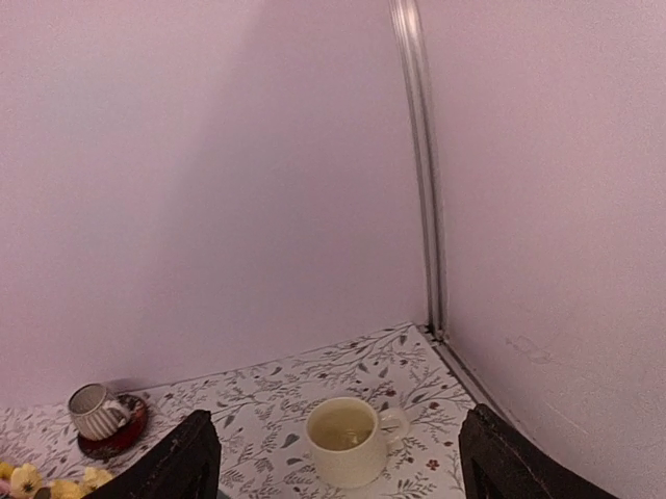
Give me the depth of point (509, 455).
Approx. 6.4 centimetres

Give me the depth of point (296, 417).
Approx. 51.2 centimetres

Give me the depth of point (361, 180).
Approx. 56.6 centimetres

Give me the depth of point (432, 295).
Approx. 66.3 centimetres

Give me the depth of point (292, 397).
Approx. 55.3 centimetres

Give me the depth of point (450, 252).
Approx. 59.7 centimetres

